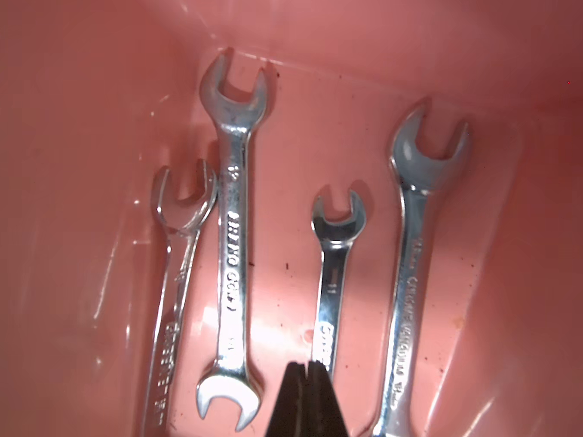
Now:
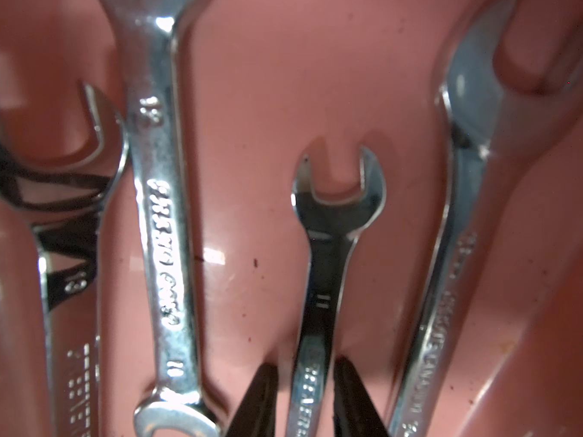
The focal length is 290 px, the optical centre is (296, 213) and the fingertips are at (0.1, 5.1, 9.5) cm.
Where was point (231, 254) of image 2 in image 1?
[271, 260]
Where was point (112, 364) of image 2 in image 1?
[183, 349]
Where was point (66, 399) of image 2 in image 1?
[159, 364]
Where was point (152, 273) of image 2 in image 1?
[222, 273]
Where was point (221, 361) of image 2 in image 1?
[260, 343]
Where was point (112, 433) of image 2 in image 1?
[174, 412]
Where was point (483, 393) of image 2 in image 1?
[449, 363]
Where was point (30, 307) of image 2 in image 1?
[153, 293]
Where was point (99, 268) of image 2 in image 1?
[189, 270]
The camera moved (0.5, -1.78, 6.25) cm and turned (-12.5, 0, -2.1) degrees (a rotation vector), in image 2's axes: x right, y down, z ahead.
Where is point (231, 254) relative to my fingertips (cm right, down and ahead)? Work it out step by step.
Match in image 1: (271, 260)
Lens distortion: small
With the camera's turn undone = (271, 260) rotated by (12.5, 0, 2.1) degrees = (271, 195)
Parallax in y = 195 - 254 = -59 px
Pixels from centre = 195 - 213 = -18 px
Depth = (focal length · move down - pixels from centre · move ahead) / parallax = (290 · (-1.78) - (-18) · 6.25) / (-59) = (-516.2 - (-112.5)) / (-59) = -403.7 / (-59) = 6.8 cm
Right of the camera = (x - centre x) · depth / focal length = (231 - 296) · 6.8 / 290 = -1.5 cm
Down from the camera = (y - centre y) · depth / focal length = (254 - 213) · 6.8 / 290 = 1.0 cm
Offset = (right, down, depth) - fingertips = (-1.5, 1.0, 6.8) - (0.1, 5.1, 9.5) = (-1.6, -4.1, -2.7) cm
Between the fingers? no
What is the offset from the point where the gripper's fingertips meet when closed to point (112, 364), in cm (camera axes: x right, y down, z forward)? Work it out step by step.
Match in image 1: (183, 349)
Lens distortion: small
With the camera's turn undone = (183, 349) rotated by (12.5, 0, 2.1) degrees = (188, 274)
Parallax in y = 274 - 364 = -90 px
Pixels from centre = 274 - 213 = 61 px
Depth = (focal length · move down - pixels from centre · move ahead) / parallax = (290 · (-1.78) - 61 · 6.25) / (-90) = (-516.2 - 381.25) / (-90) = -897.45 / (-90) = 10.0 cm
Right of the camera ≈ -6.3 cm
Down from the camera ≈ 4.8 cm
Offset = (right, down, depth) - fingertips = (-6.3, 4.8, 10.0) - (0.1, 5.1, 9.5) = (-6.4, -0.3, 0.5) cm
Between the fingers? no
